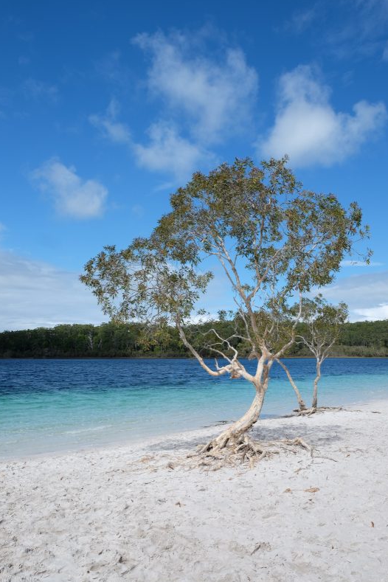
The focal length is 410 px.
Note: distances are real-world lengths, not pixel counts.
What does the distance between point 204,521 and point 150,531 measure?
1082mm

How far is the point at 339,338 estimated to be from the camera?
3125cm

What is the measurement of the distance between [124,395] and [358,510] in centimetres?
3343

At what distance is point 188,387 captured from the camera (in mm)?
49022

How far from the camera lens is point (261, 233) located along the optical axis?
14.6 m

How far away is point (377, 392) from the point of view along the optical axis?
44.6m

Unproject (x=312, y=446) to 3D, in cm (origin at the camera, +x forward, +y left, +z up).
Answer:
(1432, -411, -539)

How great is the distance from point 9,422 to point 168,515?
1826 centimetres

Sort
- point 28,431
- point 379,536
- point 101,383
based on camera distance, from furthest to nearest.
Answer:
1. point 101,383
2. point 28,431
3. point 379,536

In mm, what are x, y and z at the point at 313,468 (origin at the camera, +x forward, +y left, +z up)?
(11284, -3254, -4854)

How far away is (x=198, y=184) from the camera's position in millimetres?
14417

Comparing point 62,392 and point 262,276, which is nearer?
point 262,276

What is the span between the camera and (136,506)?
9.03 meters

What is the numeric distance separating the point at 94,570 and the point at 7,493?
5.18 metres

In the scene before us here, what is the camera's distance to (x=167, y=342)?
48.6 feet

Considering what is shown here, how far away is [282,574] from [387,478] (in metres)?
5.68

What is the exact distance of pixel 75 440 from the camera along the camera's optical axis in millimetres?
18751

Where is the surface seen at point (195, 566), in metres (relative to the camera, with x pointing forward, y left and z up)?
(6.34, -0.03, -4.24)

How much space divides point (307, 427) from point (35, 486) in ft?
44.1

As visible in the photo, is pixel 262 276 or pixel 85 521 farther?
pixel 262 276

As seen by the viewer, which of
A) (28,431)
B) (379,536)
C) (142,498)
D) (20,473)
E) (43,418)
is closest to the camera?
(379,536)

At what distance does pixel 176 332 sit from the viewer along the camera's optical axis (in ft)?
49.7
